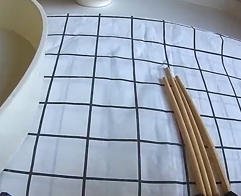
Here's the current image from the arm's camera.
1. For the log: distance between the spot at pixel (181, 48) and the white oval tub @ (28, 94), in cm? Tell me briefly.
23.2 centimetres
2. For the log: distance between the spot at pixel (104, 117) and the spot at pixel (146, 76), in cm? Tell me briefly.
8.1 centimetres
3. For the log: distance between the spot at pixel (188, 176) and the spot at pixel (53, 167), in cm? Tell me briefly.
12.2 centimetres
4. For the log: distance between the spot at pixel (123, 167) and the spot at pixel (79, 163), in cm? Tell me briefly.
3.9 centimetres
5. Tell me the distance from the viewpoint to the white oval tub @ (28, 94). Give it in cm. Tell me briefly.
The camera is 13.8 centimetres from the white oval tub @ (28, 94).
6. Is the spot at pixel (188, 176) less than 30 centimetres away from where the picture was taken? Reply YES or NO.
YES
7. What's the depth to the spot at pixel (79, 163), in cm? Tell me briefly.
The spot at pixel (79, 163) sits about 17.7 centimetres away.
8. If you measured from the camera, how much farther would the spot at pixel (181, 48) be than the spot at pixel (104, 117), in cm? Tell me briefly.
Just about 9.0 centimetres.
